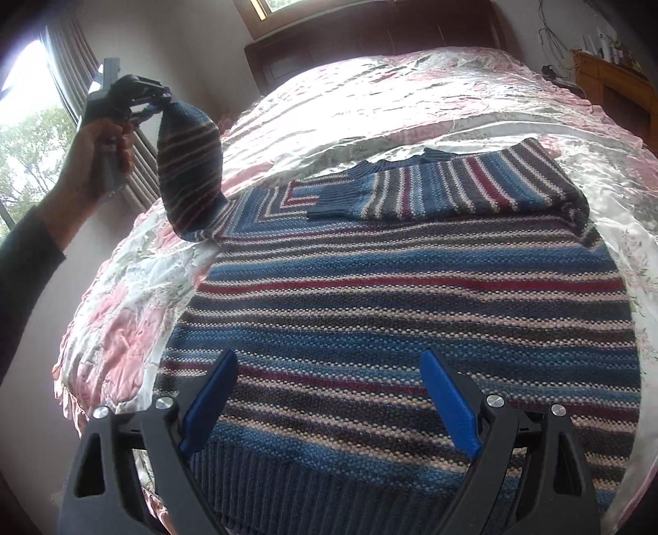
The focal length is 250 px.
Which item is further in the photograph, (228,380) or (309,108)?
(309,108)

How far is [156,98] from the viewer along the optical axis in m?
0.23

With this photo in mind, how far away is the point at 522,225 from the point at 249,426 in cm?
33.4

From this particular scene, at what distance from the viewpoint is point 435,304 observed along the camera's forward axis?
0.20 m

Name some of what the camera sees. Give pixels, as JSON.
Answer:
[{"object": "wooden cabinet", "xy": [617, 94]}]

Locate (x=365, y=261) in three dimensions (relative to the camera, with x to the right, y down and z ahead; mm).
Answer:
(40, -20, 269)

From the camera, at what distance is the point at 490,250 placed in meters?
0.21

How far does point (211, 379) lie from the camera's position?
0.275 ft

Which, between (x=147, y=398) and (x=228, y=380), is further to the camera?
(x=147, y=398)

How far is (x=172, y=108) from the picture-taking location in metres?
0.26

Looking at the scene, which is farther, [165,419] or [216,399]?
[216,399]

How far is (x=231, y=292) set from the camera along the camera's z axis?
0.30 m

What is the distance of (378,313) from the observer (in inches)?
8.45

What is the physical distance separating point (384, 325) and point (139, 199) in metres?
1.45

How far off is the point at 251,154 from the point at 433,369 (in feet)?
2.66

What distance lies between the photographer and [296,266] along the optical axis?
0.987 ft

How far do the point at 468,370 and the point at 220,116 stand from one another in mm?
2327

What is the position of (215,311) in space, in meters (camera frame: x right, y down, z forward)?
(-0.140, 0.038, 0.289)
